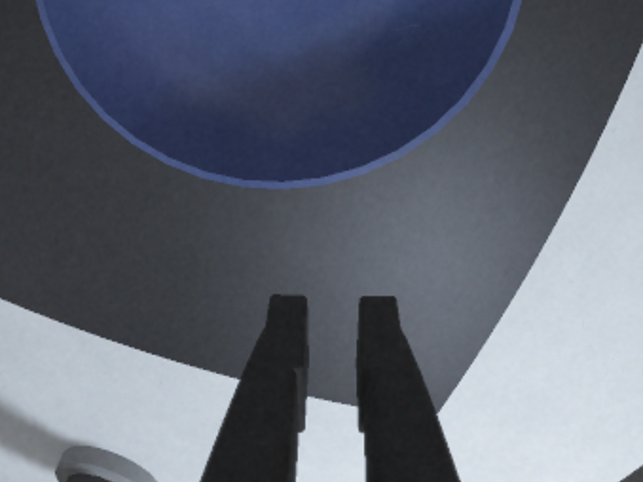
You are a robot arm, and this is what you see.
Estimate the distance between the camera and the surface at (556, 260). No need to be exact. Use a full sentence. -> Relative to the camera, the surface at (556, 260) sits at a depth of 26 cm.
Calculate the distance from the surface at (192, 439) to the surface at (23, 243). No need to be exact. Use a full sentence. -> In the real scene, the surface at (192, 439) and the surface at (23, 243) are separated by 18 cm, point to point.
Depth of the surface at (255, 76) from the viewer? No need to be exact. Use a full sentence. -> Measured from the camera, the surface at (255, 76) is 21 cm away.
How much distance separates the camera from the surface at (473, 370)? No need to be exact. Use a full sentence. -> In this image, the depth of the surface at (473, 370) is roughly 31 cm.
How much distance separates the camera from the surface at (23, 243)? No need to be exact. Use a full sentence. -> From the viewpoint of this photo, the surface at (23, 243) is 27 cm away.
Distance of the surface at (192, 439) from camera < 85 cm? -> Yes
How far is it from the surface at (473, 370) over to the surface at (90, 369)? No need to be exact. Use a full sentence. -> Measured in 3D, the distance from the surface at (473, 370) to the surface at (90, 369) is 25 cm.
